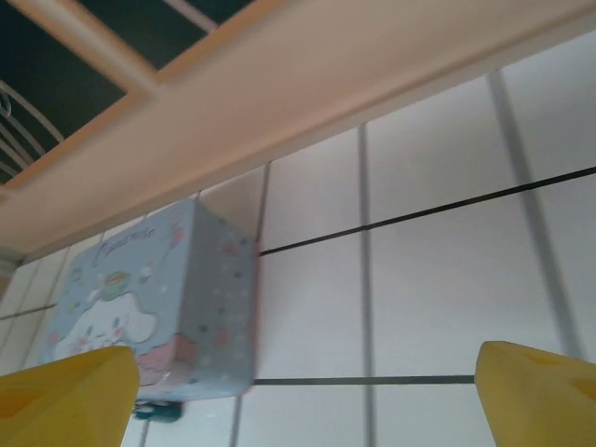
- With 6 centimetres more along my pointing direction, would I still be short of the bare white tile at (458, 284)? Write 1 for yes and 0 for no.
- 1
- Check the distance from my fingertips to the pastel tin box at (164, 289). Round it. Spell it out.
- Seventeen centimetres.
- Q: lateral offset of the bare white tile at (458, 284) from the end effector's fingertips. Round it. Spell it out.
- Right by nine centimetres.
